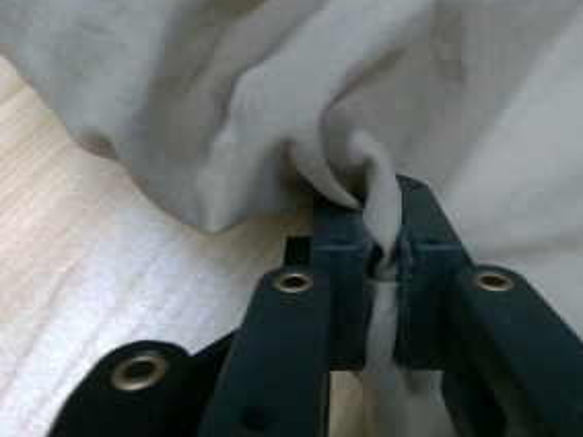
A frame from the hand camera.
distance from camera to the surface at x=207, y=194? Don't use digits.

four inches

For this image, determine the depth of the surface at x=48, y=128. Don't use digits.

five inches

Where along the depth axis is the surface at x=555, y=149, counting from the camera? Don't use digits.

four inches

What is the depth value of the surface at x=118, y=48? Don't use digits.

three inches

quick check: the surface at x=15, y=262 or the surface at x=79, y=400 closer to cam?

the surface at x=79, y=400

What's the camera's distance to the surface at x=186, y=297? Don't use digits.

four inches

